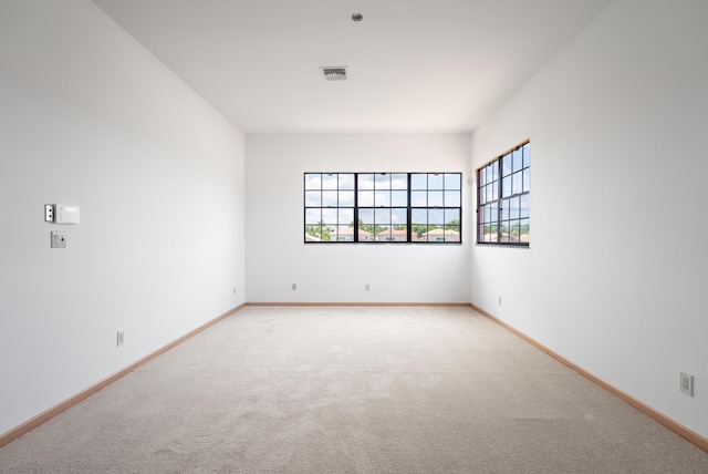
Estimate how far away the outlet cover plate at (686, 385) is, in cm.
216.6
